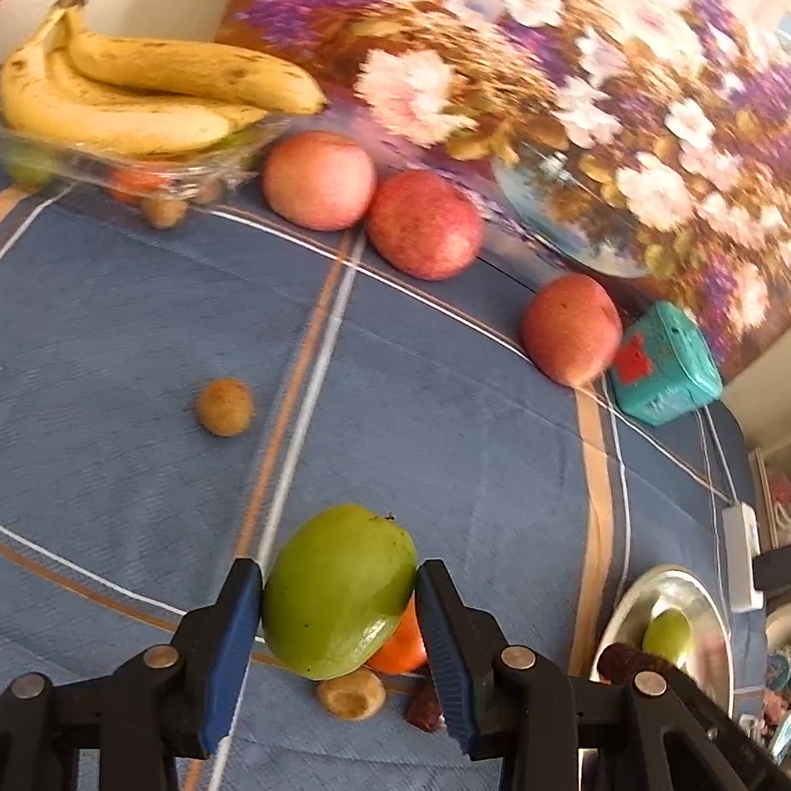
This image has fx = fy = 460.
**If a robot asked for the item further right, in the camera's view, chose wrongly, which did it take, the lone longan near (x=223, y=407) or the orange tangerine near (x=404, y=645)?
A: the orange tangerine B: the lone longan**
B

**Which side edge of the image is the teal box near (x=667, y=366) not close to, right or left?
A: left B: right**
A

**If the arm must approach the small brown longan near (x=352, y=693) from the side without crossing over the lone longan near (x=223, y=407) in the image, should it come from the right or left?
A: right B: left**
A

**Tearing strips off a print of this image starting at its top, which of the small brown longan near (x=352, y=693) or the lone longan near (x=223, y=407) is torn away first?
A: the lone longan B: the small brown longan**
A

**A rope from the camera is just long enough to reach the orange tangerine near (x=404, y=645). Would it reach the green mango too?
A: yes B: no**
A

